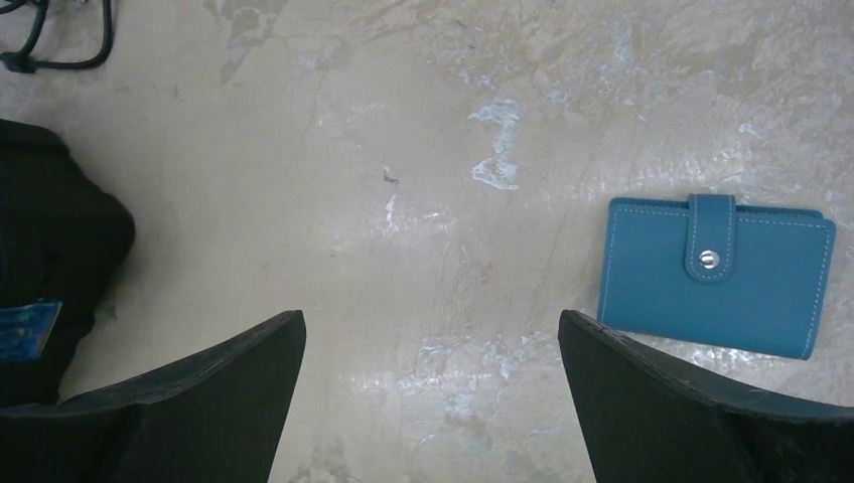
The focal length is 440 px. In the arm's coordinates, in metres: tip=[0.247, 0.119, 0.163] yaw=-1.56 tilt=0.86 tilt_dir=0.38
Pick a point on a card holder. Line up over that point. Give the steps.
Card holder: at (716, 269)
Going straight down, the gripper lands at: (522, 281)
Offset right in the picture ≈ 0.105 m
Offset up in the picture ≈ 0.013 m
Picture right, in the arm's axes = (cos(yaw), sin(yaw)) = (cos(-1.56), sin(-1.56)) = (0.011, -1.000)
Picture up, in the arm's axes = (-sin(yaw), cos(yaw)) = (1.000, 0.011)
Move = offset right × picture right + offset up × picture up = 0.105 × (0.011, -1.000) + 0.013 × (1.000, 0.011) = (0.014, -0.105) m
Target = tip + move = (0.247, 0.119) + (0.014, -0.105) = (0.261, 0.014) m
Distance to move = √(0.014² + (-0.105)²) = 0.106 m
Lined up already (within 0.02 m)? 0.106 ≥ 0.02, so no
